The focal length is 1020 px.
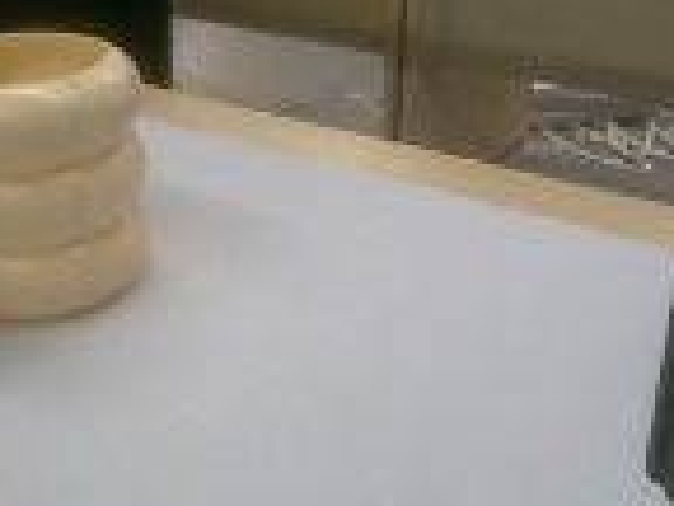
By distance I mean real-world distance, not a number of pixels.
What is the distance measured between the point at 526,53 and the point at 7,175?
1.523 m

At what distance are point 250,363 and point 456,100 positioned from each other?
5.647ft

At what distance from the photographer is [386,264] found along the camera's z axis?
461 mm

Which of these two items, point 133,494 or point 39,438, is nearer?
point 133,494

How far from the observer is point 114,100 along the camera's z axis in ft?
1.253

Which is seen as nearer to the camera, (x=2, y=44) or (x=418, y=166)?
(x=2, y=44)

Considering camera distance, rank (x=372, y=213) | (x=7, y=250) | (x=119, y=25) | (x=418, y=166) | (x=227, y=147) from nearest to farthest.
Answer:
(x=7, y=250), (x=372, y=213), (x=227, y=147), (x=418, y=166), (x=119, y=25)

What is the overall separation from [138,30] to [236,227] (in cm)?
102.7

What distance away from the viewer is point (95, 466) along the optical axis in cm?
32.6

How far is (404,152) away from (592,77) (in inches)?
47.12

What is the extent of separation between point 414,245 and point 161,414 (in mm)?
168

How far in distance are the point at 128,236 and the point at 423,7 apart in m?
1.501

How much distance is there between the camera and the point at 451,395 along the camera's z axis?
0.373 meters

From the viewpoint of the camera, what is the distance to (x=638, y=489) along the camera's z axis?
13.06 inches

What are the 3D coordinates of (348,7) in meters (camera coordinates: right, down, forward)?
(0.016, -0.449, 1.881)

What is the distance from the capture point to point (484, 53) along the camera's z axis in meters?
1.830

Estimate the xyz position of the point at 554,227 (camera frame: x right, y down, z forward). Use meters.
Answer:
(0.100, -0.012, 0.500)

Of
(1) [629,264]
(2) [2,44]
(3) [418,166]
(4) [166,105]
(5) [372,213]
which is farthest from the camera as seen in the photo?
(4) [166,105]

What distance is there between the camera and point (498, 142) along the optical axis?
2.312 metres

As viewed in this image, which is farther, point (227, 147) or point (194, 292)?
point (227, 147)

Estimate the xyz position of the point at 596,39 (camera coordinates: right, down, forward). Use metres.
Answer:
(0.413, -0.346, 1.728)

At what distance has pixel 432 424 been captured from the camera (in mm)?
357

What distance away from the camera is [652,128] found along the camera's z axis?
253.2 cm
